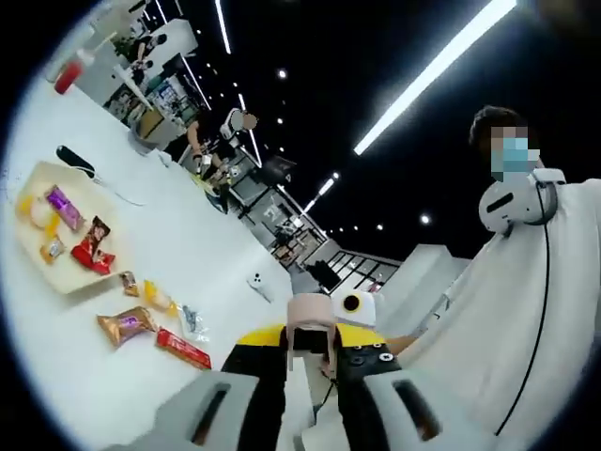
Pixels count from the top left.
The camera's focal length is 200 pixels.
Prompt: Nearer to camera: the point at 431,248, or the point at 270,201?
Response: The point at 431,248

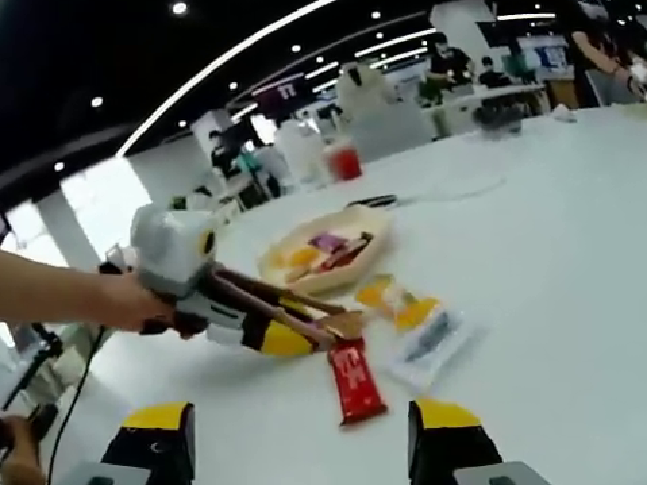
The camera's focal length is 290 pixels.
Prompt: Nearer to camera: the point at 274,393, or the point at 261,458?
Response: The point at 261,458

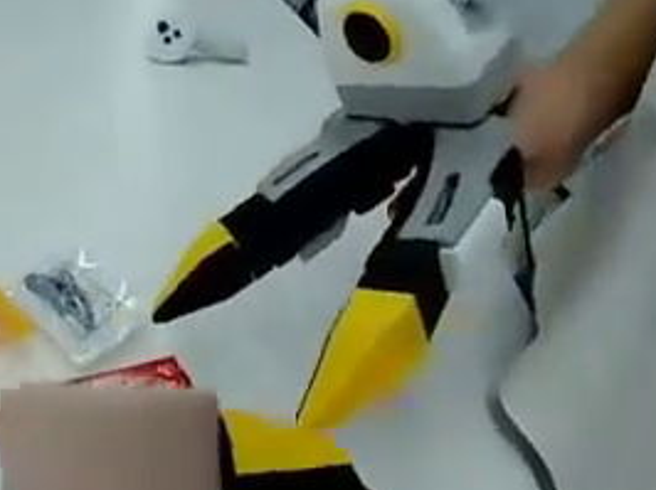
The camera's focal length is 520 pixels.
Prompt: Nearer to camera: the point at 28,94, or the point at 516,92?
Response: The point at 516,92

